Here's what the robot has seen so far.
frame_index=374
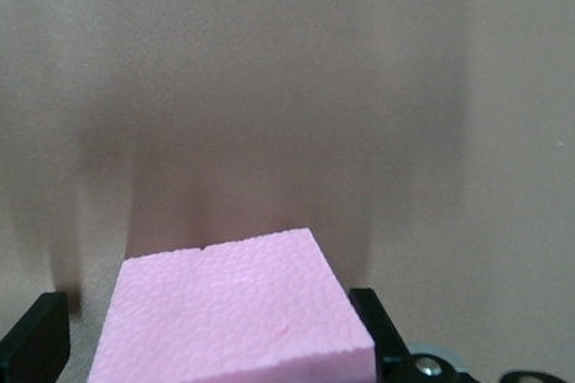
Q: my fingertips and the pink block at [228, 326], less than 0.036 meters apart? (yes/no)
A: no
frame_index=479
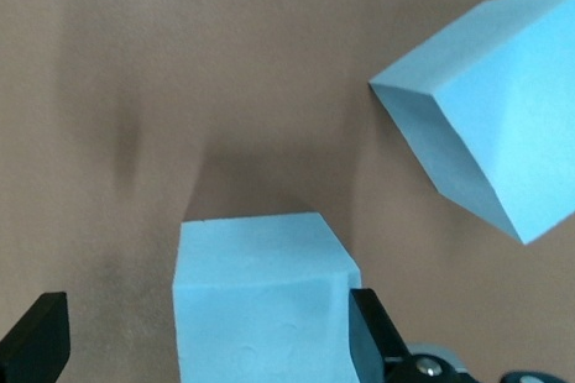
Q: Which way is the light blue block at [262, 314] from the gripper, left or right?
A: right
